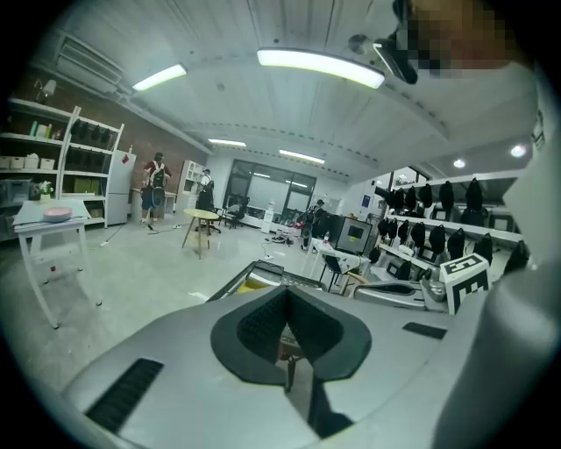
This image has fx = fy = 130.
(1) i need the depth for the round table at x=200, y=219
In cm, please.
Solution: 193.7 centimeters
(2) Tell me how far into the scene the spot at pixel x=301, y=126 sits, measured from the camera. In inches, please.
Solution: 97.6 inches
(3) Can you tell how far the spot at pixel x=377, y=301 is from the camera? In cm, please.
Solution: 14.3 centimeters
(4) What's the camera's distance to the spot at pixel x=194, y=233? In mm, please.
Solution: 2721 millimeters
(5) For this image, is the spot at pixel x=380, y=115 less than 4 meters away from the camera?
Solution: Yes
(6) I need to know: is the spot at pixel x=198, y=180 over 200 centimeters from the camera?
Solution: Yes
